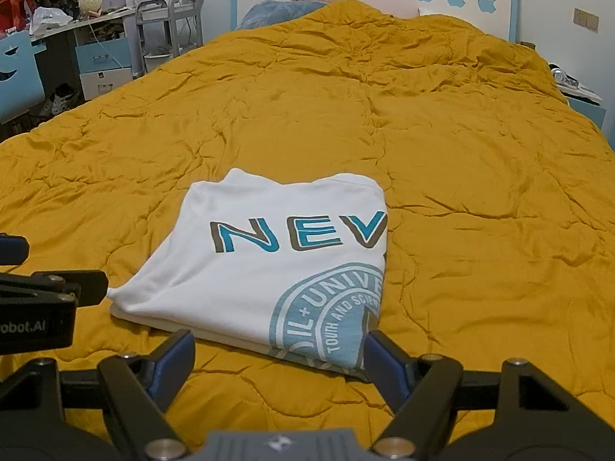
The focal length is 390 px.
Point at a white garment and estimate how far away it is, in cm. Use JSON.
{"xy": [273, 268], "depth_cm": 36.9}
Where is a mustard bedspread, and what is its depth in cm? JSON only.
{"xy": [525, 242], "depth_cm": 43.2}
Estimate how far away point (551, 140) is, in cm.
73.2
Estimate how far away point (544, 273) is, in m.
0.38
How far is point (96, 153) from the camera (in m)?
0.69
